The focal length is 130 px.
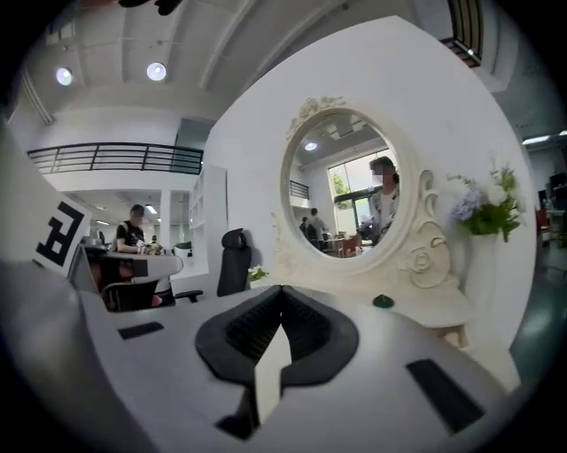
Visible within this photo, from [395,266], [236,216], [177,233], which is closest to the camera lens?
[395,266]

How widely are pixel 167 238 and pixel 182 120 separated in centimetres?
359.7

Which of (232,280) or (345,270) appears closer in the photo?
(345,270)

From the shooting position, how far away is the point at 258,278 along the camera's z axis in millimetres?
620

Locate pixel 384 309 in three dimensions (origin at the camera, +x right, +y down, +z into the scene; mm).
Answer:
(244, 209, 241)

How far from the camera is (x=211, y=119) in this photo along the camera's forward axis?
3282 millimetres

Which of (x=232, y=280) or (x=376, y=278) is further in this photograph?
(x=232, y=280)

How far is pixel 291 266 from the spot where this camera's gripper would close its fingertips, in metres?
0.485

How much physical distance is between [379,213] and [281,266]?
17.69 inches

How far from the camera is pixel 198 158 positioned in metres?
3.103

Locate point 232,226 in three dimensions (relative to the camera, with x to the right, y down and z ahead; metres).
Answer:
(-0.493, 0.046, 1.264)

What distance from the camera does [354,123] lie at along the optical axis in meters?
0.388

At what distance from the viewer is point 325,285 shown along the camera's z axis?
454 millimetres

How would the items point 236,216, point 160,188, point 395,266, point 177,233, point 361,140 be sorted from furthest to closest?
point 177,233 > point 160,188 > point 236,216 > point 361,140 > point 395,266

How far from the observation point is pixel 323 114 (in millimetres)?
440

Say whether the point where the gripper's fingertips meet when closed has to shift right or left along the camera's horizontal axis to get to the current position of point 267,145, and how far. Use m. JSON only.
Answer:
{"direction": "left", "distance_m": 0.086}

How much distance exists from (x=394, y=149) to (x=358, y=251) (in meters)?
0.328

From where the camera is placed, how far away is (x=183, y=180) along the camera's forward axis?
2.746 metres

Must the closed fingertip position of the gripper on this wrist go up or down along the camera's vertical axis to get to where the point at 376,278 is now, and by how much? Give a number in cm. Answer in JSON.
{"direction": "down", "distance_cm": 11.4}

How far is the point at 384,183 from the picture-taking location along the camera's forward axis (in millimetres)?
341

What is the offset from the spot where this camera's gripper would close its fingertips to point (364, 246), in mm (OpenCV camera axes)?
(265, 23, 275)

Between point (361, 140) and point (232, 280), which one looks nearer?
point (361, 140)

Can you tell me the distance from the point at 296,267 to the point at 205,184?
1238mm

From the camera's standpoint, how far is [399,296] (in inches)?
10.38

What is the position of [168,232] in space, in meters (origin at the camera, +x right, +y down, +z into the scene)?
(-2.463, 0.216, 2.374)

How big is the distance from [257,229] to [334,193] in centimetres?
59.2

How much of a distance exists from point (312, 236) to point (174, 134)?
4.625 m
